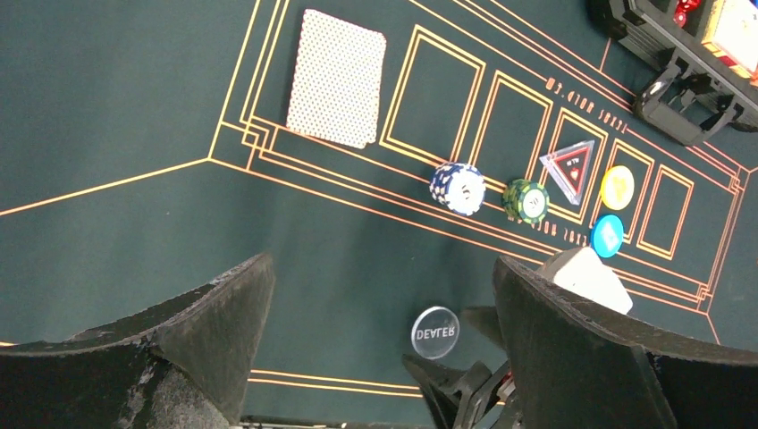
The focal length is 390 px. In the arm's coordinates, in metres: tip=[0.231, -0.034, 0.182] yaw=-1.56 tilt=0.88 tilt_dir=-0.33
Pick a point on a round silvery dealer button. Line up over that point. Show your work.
Round silvery dealer button: pixel (435, 331)
Going straight down, the gripper lands at: (299, 223)
Offset right in the picture ≈ 0.131 m
Offset up in the picture ≈ -0.106 m
Picture right, in the arm's axes = (cos(yaw), sin(yaw)) = (cos(-1.56), sin(-1.56)) = (0.011, -1.000)
Picture up, in the arm's axes = (-sin(yaw), cos(yaw)) = (1.000, 0.011)
Move = offset right × picture right + offset up × picture up = 0.131 × (0.011, -1.000) + (-0.106) × (1.000, 0.011) = (-0.105, -0.132) m
Target = tip + move = (0.231, -0.034) + (-0.105, -0.132) = (0.126, -0.166) m
Distance to move = √((-0.105)² + (-0.132)²) = 0.169 m
Already lined up (within 0.02 m)? 0.169 ≥ 0.02, so no
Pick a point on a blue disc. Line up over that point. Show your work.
Blue disc: pixel (606, 236)
Going straight down, the gripper lands at: (299, 223)
Offset right in the picture ≈ 0.353 m
Offset up in the picture ≈ -0.021 m
Picture right, in the arm's axes = (cos(yaw), sin(yaw)) = (cos(-1.56), sin(-1.56)) = (0.011, -1.000)
Picture up, in the arm's axes = (-sin(yaw), cos(yaw)) = (1.000, 0.011)
Move = offset right × picture right + offset up × picture up = 0.353 × (0.011, -1.000) + (-0.021) × (1.000, 0.011) = (-0.017, -0.353) m
Target = tip + move = (0.231, -0.034) + (-0.017, -0.353) = (0.214, -0.387) m
Distance to move = √((-0.017)² + (-0.353)²) = 0.353 m
Already lined up (within 0.02 m)? 0.353 ≥ 0.02, so no
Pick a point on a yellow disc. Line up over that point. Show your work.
Yellow disc: pixel (617, 188)
Going straight down, the gripper lands at: (299, 223)
Offset right in the picture ≈ 0.364 m
Offset up in the picture ≈ 0.035 m
Picture right, in the arm's axes = (cos(yaw), sin(yaw)) = (cos(-1.56), sin(-1.56)) = (0.011, -1.000)
Picture up, in the arm's axes = (-sin(yaw), cos(yaw)) = (1.000, 0.011)
Move = offset right × picture right + offset up × picture up = 0.364 × (0.011, -1.000) + 0.035 × (1.000, 0.011) = (0.039, -0.364) m
Target = tip + move = (0.231, -0.034) + (0.039, -0.364) = (0.270, -0.398) m
Distance to move = √(0.039² + (-0.364)²) = 0.366 m
Already lined up (within 0.02 m)? 0.366 ≥ 0.02, so no
